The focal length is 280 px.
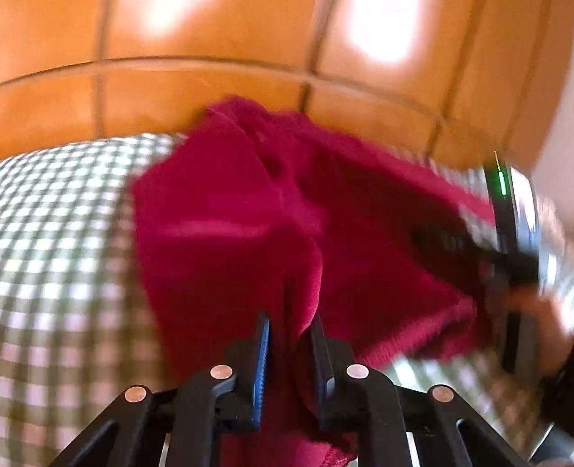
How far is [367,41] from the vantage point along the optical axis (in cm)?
44.1

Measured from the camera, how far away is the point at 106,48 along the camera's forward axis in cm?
30.8

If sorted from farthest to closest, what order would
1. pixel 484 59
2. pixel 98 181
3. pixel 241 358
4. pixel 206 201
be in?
pixel 484 59 > pixel 98 181 > pixel 206 201 > pixel 241 358

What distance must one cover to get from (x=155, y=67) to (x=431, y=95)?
0.595 metres

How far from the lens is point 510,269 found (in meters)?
0.200

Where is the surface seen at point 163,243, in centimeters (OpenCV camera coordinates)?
(-8.4, 0.6, 17.7)

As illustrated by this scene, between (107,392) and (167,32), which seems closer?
(107,392)

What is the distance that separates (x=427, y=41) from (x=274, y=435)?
715 millimetres

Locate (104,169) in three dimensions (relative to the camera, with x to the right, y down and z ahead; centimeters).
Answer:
(-22.6, -8.2, 28.9)

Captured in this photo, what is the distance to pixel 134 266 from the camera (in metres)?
0.189

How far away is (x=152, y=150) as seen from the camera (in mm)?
352

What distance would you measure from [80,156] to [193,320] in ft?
1.076

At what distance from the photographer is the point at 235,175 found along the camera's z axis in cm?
24.4

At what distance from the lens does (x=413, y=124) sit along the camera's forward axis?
0.591 m

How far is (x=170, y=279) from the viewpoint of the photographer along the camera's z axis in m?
0.160

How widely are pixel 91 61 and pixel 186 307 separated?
0.451m

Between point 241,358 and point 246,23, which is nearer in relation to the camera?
point 241,358

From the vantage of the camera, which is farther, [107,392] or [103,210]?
[103,210]

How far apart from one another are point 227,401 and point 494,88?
0.961m

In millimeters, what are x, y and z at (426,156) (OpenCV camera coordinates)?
(371, -209, 664)

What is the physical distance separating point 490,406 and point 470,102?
76.4cm

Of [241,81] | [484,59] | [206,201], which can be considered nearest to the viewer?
[206,201]

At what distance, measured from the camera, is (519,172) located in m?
0.202
